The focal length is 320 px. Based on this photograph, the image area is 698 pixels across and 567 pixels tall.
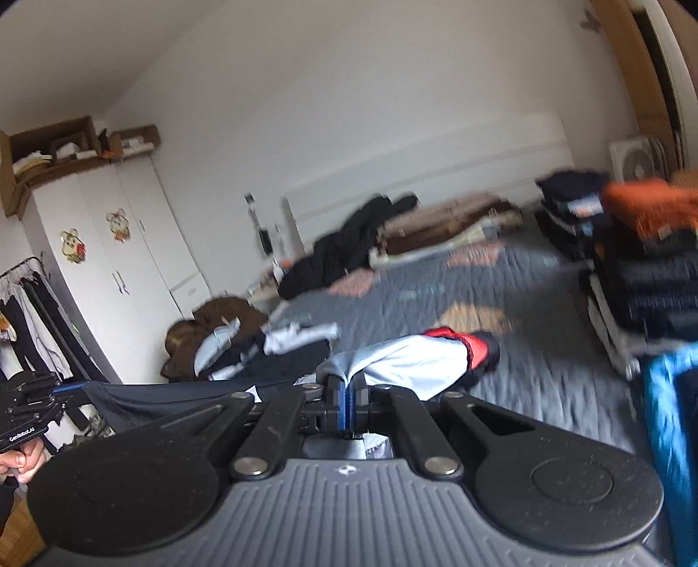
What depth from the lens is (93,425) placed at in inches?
64.59

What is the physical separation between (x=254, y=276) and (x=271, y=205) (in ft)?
1.968

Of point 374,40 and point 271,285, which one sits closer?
point 374,40

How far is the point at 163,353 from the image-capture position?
214.8cm

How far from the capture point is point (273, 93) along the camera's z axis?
1736mm

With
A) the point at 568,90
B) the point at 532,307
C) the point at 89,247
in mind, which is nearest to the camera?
the point at 532,307

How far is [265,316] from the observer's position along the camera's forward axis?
1.510 m

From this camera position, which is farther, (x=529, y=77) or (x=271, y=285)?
(x=271, y=285)

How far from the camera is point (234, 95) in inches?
71.32

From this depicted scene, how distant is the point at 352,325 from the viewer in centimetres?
110.4

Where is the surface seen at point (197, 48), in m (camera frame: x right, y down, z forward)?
(-1.088, -1.807, 1.692)

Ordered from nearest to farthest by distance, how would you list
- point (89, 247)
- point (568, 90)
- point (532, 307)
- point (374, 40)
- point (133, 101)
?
point (532, 307) < point (568, 90) < point (374, 40) < point (89, 247) < point (133, 101)

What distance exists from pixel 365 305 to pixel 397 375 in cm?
108.4

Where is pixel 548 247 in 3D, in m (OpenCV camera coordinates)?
(0.743, -0.176, 1.024)

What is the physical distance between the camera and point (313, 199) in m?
1.923

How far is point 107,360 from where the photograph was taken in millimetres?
1719

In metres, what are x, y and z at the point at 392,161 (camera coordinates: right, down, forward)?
(0.259, -0.734, 1.676)

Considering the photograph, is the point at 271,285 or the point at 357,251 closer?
the point at 357,251

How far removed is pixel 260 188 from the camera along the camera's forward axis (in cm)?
208.4

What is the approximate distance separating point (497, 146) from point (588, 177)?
2.388 feet

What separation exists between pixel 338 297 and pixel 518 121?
130.9 cm

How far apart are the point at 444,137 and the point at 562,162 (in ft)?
2.177

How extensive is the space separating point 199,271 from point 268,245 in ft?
2.739
